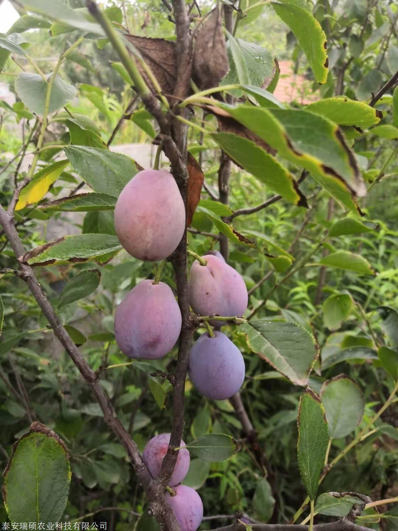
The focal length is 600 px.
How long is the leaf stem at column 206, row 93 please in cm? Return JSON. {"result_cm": 3.3}
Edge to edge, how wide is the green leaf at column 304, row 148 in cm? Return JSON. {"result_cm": 4.0}
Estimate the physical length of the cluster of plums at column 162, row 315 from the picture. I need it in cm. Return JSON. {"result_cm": 25.5}
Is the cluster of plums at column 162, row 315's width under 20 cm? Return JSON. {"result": true}
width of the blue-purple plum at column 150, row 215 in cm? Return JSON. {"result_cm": 4.0}
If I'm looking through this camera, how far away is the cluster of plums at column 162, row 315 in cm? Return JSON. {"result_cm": 40.6}
